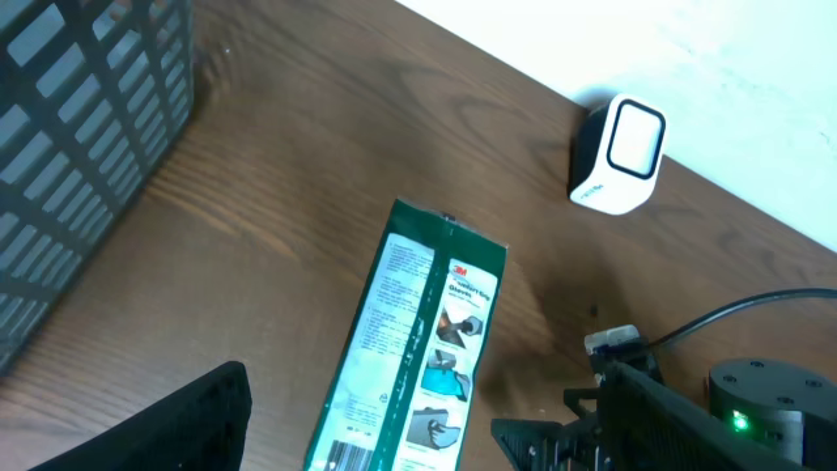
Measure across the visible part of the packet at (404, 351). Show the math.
Physical span ≈ 12.9 cm
Endpoints: (351, 333), (474, 376)
Span in pixels = √((474 − 351)² + (376 − 333)²) = 130 px
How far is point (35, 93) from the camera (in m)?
0.17
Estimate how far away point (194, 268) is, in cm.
37.0
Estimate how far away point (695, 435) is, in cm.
6.5
